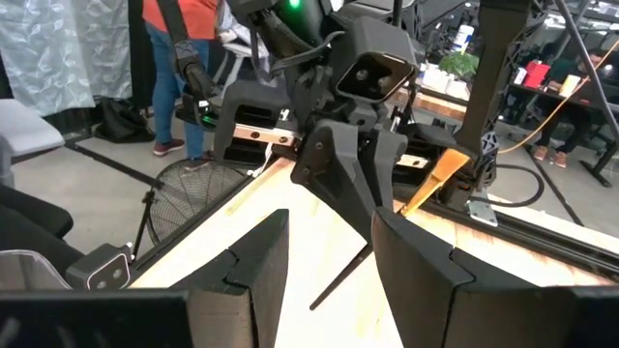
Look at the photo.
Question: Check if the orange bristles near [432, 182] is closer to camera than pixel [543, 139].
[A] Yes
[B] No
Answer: A

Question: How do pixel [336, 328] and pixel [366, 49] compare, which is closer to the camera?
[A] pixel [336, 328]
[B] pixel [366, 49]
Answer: B

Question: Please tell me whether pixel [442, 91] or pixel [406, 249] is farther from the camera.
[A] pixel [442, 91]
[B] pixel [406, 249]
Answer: A

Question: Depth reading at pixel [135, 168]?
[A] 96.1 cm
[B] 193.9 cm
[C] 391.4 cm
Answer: B

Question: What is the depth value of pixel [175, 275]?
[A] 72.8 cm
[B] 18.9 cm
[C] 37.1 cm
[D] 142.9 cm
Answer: C

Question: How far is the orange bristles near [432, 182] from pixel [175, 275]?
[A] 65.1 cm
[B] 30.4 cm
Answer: B

